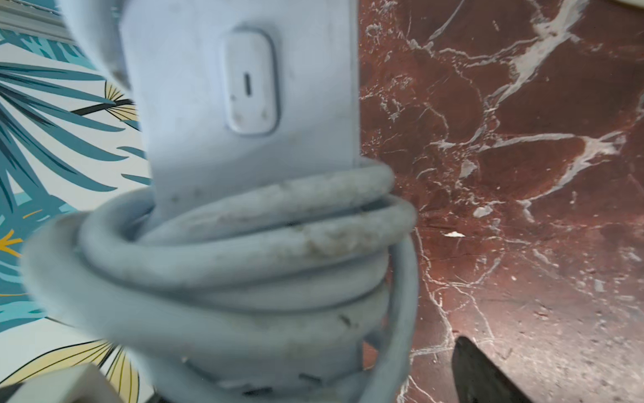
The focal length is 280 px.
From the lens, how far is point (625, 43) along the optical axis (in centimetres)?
14.7

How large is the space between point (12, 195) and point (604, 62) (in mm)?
704

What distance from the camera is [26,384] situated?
94 mm

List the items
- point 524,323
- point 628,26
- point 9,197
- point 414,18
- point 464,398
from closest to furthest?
point 464,398 → point 628,26 → point 524,323 → point 414,18 → point 9,197

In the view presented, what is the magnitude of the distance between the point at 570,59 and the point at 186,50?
217 mm

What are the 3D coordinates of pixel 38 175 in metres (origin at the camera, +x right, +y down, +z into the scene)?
(-0.455, -0.039, 0.472)

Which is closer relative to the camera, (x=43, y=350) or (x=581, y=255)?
(x=581, y=255)

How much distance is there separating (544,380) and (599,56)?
19.7 centimetres

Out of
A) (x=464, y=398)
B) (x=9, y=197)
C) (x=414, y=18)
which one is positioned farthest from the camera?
(x=9, y=197)

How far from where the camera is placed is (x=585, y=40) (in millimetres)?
157

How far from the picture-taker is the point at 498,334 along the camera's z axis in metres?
0.205

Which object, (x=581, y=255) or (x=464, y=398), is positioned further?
(x=581, y=255)

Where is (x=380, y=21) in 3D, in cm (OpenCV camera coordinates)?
(5.3, -15.2, 24.5)

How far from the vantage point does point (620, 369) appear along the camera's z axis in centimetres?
16.3

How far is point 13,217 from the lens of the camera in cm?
44.6

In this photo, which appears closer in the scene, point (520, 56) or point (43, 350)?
point (520, 56)

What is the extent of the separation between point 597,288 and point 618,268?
0.016 m

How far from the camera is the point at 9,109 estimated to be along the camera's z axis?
1.510 ft

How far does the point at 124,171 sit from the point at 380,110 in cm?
52.9

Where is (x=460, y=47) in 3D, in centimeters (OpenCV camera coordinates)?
(10.5, -10.9, 20.3)

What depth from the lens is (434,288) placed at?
0.235 m

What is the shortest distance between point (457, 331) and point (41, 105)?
0.682 m

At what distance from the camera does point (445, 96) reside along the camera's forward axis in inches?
8.44
